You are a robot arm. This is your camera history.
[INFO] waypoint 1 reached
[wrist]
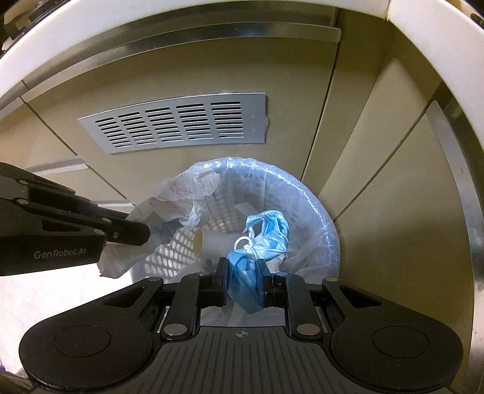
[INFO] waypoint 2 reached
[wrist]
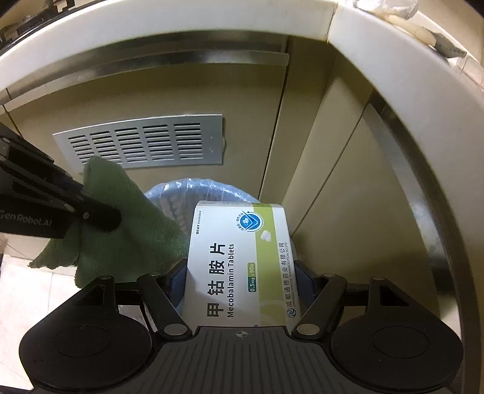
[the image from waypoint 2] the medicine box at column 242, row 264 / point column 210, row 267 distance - 0.7 inches.
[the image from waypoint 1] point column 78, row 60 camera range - 5.2 inches.
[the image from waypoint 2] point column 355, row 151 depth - 6.2 inches.
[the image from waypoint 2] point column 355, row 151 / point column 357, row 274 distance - 3.8 inches.
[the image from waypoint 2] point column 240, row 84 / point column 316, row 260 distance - 7.9 inches.
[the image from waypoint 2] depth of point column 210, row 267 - 4.7 inches.
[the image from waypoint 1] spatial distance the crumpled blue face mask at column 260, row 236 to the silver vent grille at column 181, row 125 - 6.3 inches.
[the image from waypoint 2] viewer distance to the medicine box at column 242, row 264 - 4.8 inches.
